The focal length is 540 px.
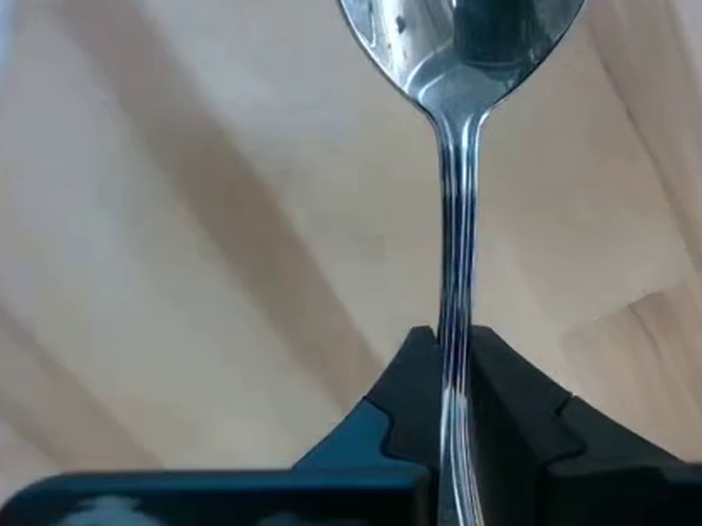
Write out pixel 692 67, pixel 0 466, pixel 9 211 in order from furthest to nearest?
pixel 0 466
pixel 9 211
pixel 692 67

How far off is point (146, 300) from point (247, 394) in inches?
1.54

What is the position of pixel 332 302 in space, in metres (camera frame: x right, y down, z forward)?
(-0.005, 0.011, 0.153)

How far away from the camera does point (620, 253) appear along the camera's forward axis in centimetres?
14.4

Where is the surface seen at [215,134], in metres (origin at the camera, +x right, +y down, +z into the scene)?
(-0.033, -0.031, 0.138)

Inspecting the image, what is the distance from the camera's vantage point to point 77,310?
157 mm

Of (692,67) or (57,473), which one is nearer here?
(692,67)

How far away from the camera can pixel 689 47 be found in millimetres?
124

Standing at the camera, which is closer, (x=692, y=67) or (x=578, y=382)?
(x=692, y=67)

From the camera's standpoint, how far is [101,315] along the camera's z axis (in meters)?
0.157

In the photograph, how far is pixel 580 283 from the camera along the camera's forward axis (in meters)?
0.148

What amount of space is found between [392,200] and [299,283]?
0.035m

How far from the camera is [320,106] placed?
134 millimetres

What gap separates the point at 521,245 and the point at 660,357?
5.9 cm

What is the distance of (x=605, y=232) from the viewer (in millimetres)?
142

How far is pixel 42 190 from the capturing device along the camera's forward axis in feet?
0.475

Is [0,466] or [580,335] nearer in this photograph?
[580,335]

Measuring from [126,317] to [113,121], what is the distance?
5.3 cm

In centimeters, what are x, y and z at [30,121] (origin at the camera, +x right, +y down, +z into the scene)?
(-7.6, -3.4, 13.8)

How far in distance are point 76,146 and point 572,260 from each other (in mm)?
131

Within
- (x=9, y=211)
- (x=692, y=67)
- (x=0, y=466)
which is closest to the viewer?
(x=692, y=67)

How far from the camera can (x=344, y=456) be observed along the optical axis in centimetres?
6.1

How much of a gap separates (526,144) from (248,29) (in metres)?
0.072
